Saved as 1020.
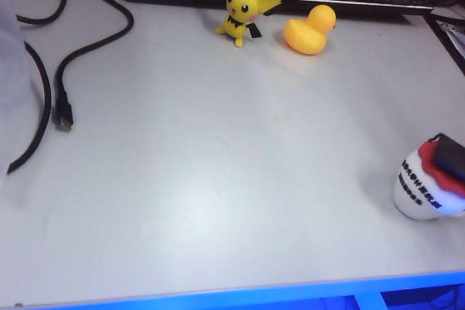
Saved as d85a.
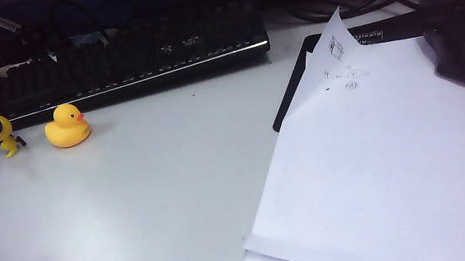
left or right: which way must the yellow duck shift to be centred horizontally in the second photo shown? right
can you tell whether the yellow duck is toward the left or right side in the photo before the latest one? right
